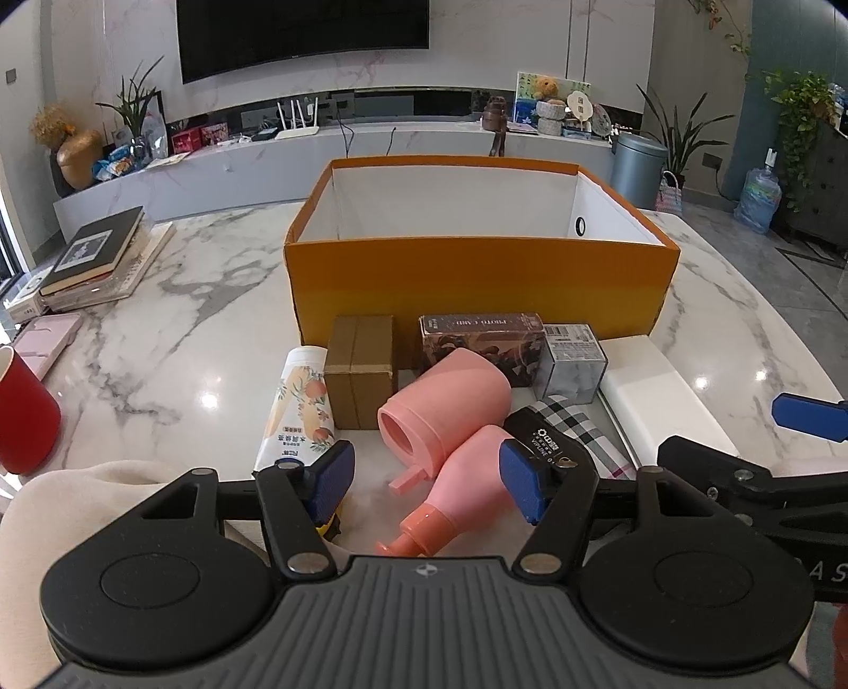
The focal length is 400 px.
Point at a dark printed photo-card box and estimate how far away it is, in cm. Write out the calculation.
Pixel: (485, 339)
Edge pixels: (423, 351), (543, 349)
Size in pixels = √((543 - 423)² + (351 - 349)²) = 120 px
Actual size ≈ 8.6 cm
Distance = focal length × actual size / size in pixels = 400 × 8.6 / 120 = 28.7 cm
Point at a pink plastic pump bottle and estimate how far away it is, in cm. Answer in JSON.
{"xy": [455, 477], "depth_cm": 20.6}
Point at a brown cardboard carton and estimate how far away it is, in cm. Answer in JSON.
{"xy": [362, 379], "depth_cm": 24.1}
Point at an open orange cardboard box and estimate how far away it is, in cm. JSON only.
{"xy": [477, 281], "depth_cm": 26.7}
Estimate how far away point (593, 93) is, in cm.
157.1
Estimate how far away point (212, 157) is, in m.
1.475
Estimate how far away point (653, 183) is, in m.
1.449
